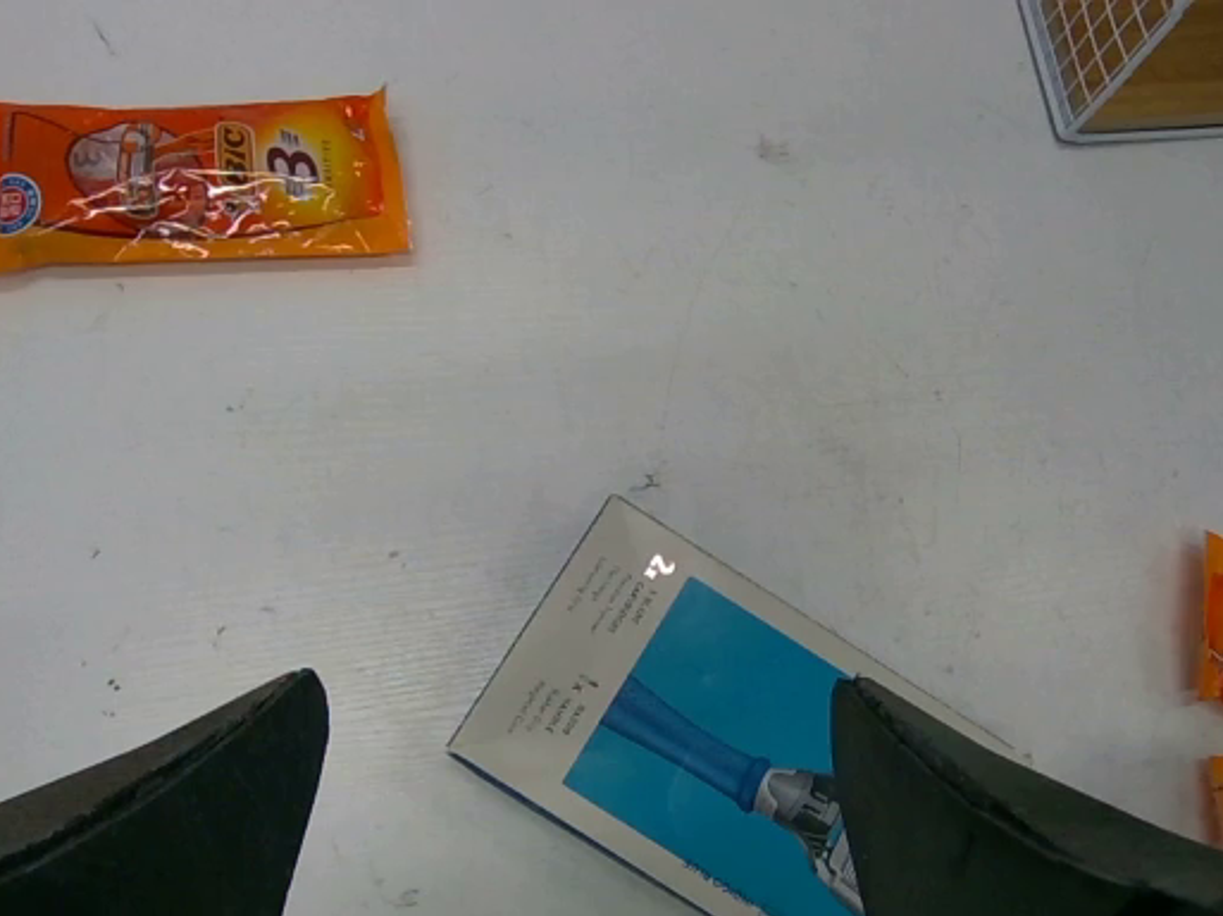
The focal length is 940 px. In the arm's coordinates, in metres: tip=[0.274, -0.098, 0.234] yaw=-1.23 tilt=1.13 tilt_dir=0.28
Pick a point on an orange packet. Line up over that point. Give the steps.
Orange packet: at (249, 180)
Spot straight below the gripper: (534, 754)
Error right in the image ≈ -0.121 m
Error up in the image ≈ 0.222 m
Image right, in the arm's axes = (cos(yaw), sin(yaw)) = (cos(-1.23), sin(-1.23)) = (0.334, -0.942)
Image up, in the arm's axes = (-sin(yaw), cos(yaw)) = (0.942, 0.334)
Move = error right × image right + error up × image up = -0.121 × (0.334, -0.942) + 0.222 × (0.942, 0.334) = (0.169, 0.188) m
Target = tip + move = (0.274, -0.098) + (0.169, 0.188) = (0.443, 0.090) m
Distance to move = √(0.169² + 0.188²) = 0.253 m
Lined up before the move (within 0.02 m)? 0.253 ≥ 0.02, so no
